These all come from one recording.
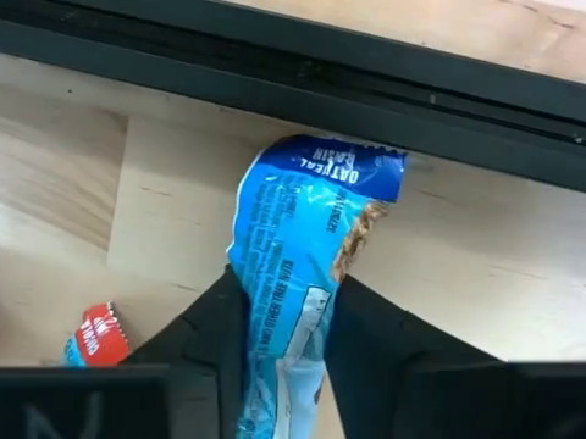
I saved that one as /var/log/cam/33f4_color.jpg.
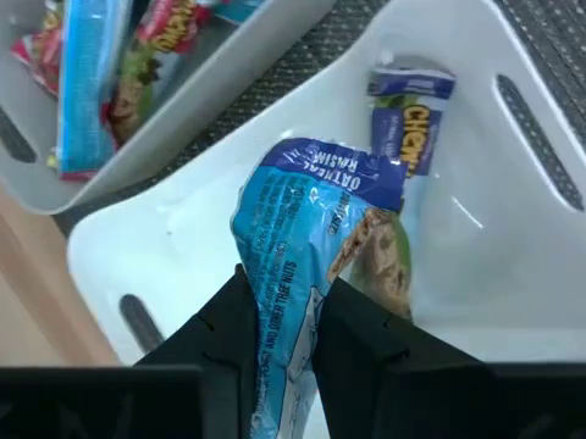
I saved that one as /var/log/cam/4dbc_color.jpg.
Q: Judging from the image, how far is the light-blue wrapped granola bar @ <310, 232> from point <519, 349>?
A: 12.5 centimetres.
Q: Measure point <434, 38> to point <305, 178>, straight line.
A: 10.9 centimetres.
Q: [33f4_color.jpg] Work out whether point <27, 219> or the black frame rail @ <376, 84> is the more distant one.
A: Point <27, 219>.
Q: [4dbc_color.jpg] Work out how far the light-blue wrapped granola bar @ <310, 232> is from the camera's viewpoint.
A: 8.1 centimetres.
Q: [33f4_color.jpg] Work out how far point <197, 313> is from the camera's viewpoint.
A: 7.4 centimetres.
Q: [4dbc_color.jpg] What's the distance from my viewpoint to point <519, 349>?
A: 16.1 centimetres.
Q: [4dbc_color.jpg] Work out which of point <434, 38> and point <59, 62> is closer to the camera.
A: Point <434, 38>.
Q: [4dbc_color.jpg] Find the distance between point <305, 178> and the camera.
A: 8.3 centimetres.
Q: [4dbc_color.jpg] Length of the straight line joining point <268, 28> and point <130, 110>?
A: 9.5 centimetres.
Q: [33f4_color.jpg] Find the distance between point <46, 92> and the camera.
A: 9.4 centimetres.
